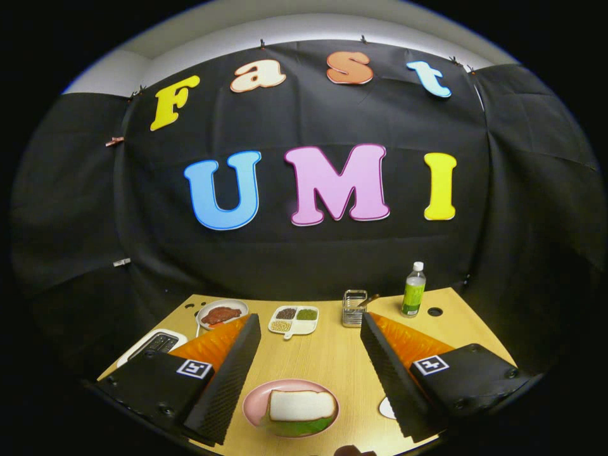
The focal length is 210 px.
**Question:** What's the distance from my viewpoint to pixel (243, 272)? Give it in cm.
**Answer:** The camera is 83.6 cm from pixel (243, 272).

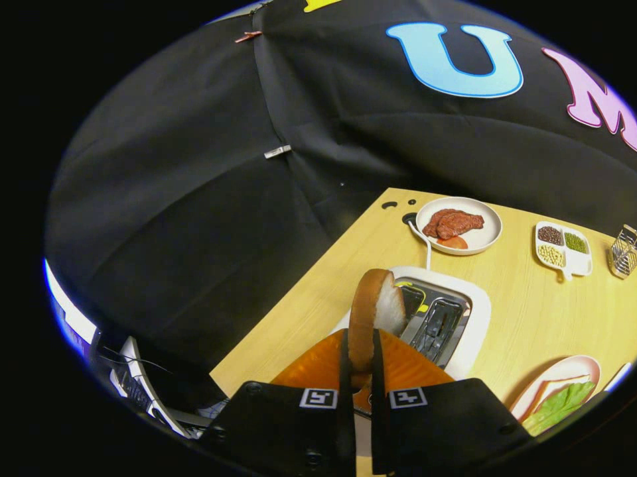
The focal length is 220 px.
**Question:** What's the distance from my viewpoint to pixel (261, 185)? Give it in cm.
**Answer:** The camera is 71.2 cm from pixel (261, 185).

